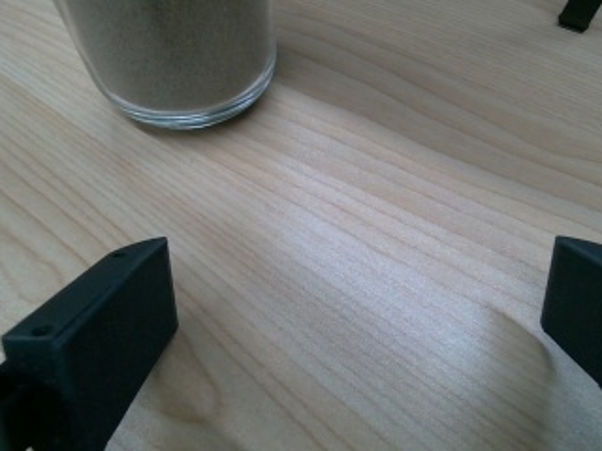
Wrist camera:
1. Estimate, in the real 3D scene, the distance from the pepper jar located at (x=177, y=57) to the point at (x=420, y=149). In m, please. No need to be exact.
0.10 meters
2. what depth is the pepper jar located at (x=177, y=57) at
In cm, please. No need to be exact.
14 centimeters
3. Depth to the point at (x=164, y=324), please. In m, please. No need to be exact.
0.09 meters
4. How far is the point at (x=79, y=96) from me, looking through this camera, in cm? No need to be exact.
19 centimeters
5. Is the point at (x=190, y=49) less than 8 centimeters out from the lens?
No
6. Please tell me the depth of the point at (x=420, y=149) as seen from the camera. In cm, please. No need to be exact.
17 centimeters
